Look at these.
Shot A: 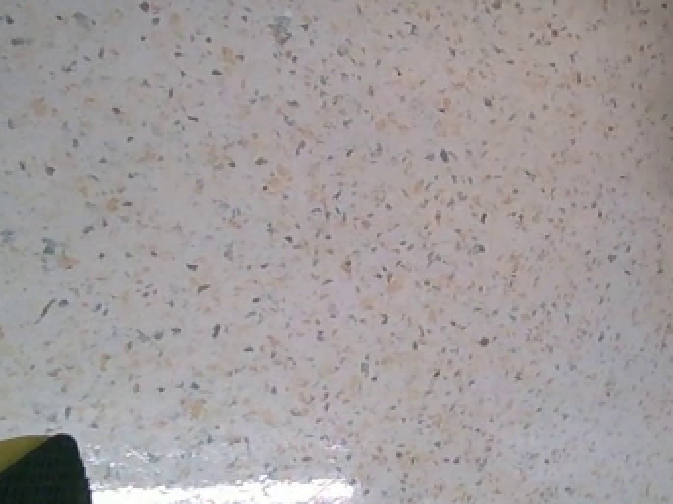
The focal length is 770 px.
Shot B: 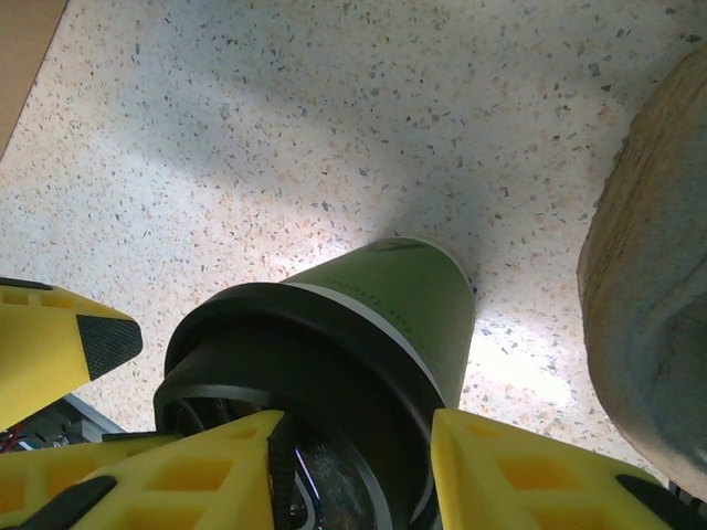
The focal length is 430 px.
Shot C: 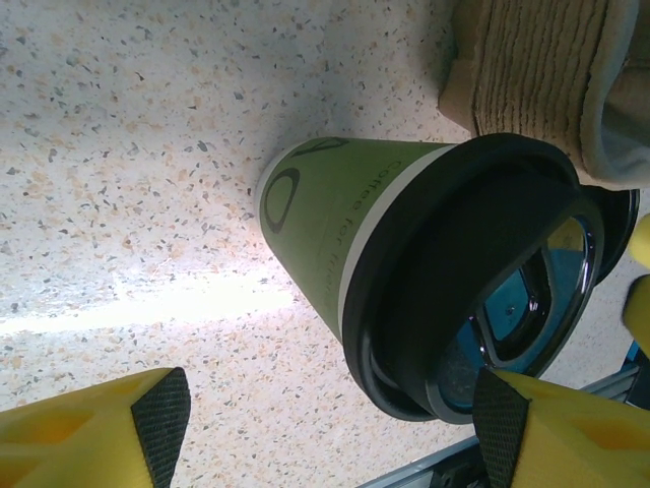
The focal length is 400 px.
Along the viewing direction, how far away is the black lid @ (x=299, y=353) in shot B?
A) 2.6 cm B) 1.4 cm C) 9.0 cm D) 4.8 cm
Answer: C)
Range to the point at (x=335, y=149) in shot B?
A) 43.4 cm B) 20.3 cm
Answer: B)
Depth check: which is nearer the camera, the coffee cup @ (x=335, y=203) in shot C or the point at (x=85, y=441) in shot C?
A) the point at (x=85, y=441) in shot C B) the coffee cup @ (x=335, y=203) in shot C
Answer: A)
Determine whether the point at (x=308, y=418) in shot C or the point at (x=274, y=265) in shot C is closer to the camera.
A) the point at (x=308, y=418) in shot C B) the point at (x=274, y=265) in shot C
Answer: B)
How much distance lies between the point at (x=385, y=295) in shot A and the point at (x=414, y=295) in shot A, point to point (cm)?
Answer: 1.2 cm
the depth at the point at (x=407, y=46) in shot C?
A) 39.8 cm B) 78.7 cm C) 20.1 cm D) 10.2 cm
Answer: C)
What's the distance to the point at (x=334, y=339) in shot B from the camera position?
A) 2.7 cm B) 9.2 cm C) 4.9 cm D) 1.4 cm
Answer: B)
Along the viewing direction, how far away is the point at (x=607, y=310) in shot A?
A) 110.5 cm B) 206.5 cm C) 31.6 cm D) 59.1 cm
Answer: C)
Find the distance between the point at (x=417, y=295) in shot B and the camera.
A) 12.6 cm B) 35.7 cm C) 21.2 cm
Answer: A)
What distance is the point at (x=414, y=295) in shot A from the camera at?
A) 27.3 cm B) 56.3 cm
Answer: A)
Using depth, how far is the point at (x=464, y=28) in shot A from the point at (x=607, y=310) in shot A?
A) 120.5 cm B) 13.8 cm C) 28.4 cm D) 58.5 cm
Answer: B)
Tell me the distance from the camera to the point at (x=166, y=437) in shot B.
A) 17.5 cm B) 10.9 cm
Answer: B)
